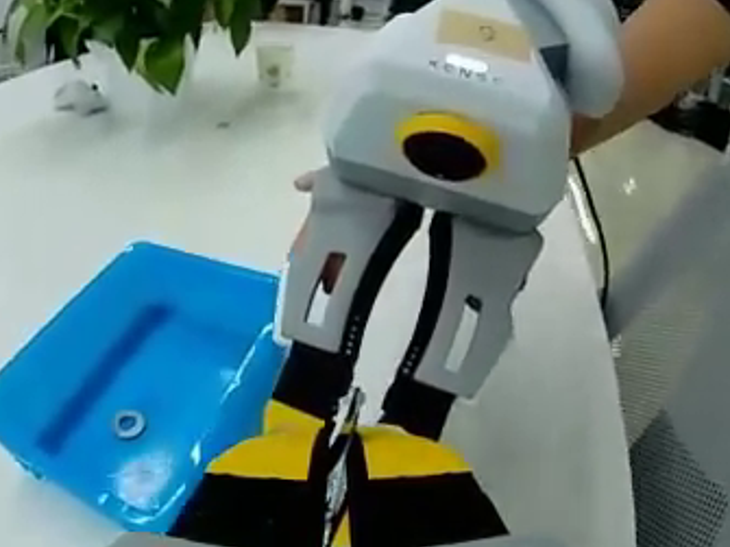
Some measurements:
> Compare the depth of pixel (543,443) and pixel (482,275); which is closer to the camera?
pixel (482,275)
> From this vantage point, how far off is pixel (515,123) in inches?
4 inches
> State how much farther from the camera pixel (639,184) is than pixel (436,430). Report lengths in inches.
104 inches
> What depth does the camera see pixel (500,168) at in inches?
4 inches
